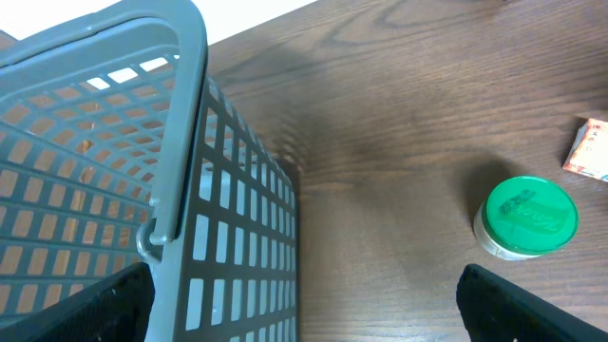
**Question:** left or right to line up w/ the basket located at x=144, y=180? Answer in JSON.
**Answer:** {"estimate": "left"}

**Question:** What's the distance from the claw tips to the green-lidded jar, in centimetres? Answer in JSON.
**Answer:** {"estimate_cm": 24.4}

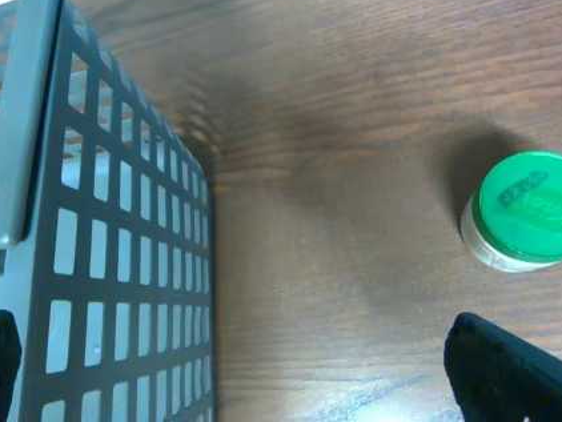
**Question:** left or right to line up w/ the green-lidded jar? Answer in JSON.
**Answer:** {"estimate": "right"}

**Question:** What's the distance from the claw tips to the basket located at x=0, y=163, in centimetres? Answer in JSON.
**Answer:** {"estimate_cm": 8.9}

